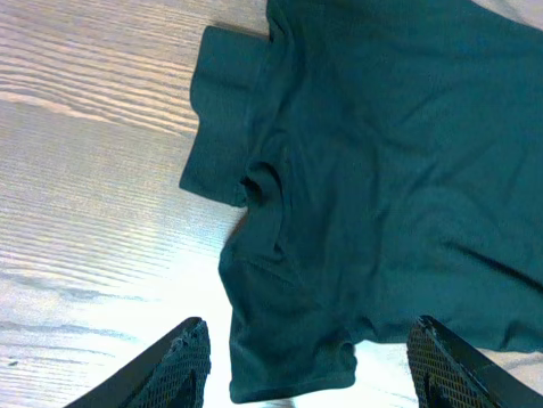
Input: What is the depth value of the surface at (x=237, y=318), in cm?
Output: I'd estimate 42.8 centimetres.
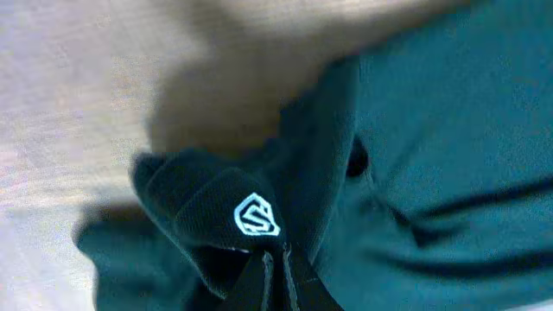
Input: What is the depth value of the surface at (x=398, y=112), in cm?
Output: I'd estimate 22.0 centimetres.
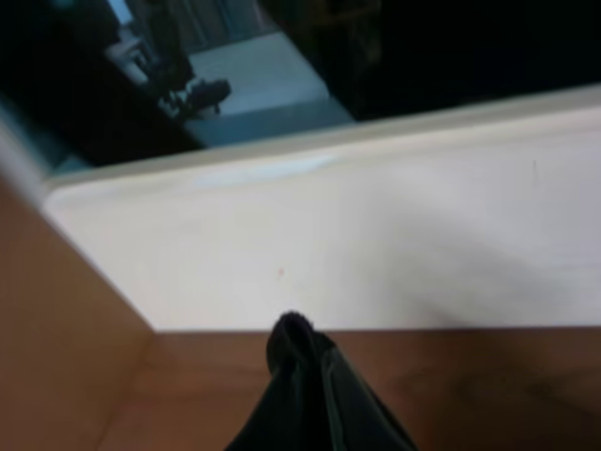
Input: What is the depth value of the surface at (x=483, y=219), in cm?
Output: I'd estimate 51.3 centimetres.
